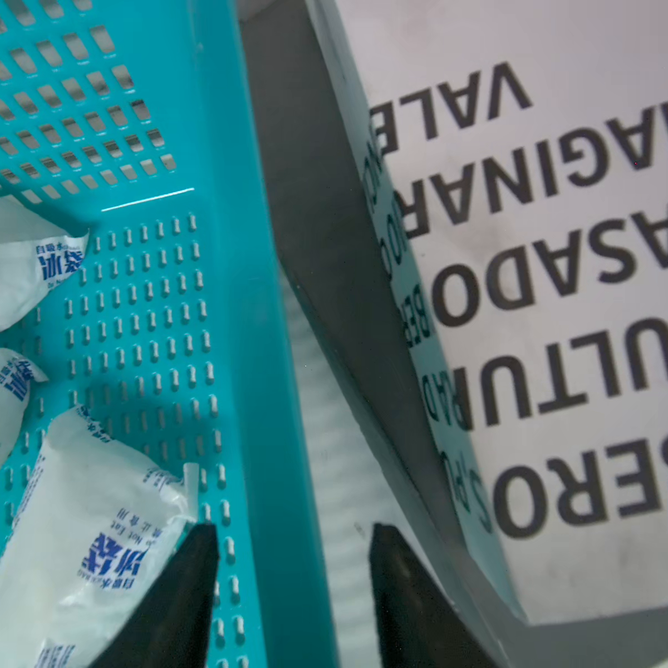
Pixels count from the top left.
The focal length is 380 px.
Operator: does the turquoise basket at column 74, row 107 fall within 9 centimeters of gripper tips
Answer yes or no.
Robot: no
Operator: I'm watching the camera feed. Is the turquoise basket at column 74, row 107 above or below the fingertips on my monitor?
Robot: above
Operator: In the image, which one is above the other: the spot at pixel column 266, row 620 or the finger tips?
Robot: the finger tips
